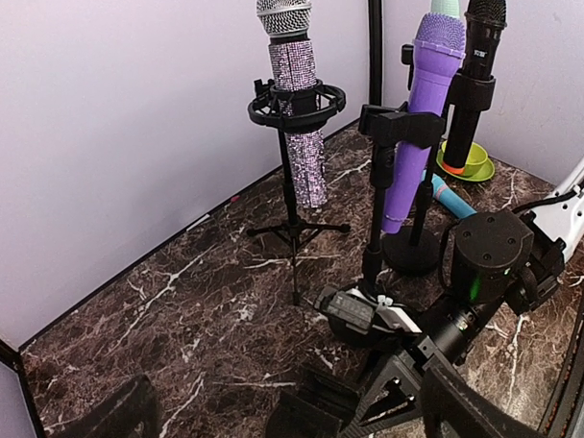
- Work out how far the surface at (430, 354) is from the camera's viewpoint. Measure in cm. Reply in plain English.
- The surface at (430, 354) appears at a camera distance of 22.6 cm.
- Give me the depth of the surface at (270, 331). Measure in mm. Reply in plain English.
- The distance from the camera to the surface at (270, 331) is 471 mm.
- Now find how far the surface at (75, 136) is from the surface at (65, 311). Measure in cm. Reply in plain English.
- The surface at (65, 311) and the surface at (75, 136) are 35.0 cm apart.
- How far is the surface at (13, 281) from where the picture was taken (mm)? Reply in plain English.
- The estimated depth of the surface at (13, 281) from the camera is 435 mm.
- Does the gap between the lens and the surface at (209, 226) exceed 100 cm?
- no
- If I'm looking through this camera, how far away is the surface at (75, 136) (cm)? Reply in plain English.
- The distance between the lens and the surface at (75, 136) is 44.1 cm.
